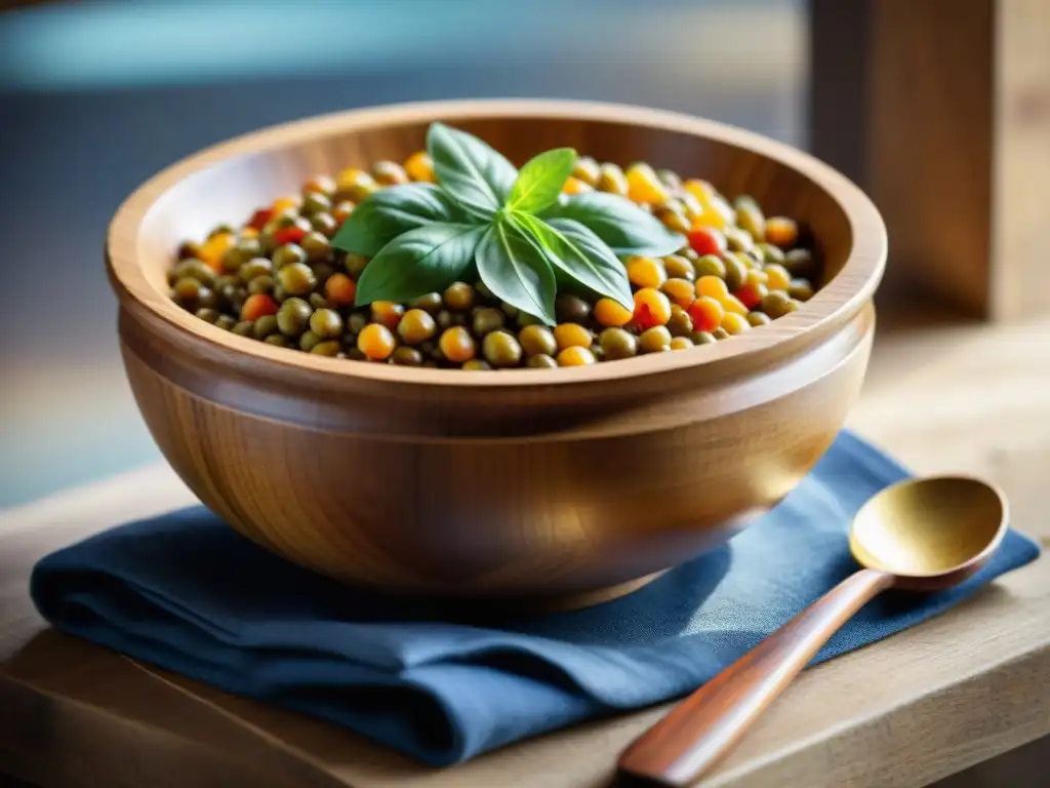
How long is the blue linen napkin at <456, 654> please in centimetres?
~25.9 centimetres.
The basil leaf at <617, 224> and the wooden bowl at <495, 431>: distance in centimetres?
~8.6 centimetres.
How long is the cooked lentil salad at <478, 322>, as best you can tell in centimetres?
~16.9 centimetres.
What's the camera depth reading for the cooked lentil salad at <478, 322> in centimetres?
~63.4 centimetres.
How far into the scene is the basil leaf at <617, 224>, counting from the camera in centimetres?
~65.7 centimetres.
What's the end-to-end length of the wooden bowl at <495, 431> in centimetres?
~18.0 centimetres.
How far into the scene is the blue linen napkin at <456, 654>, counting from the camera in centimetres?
~61.9 centimetres.
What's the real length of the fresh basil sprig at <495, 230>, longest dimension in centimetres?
~8.9 centimetres.
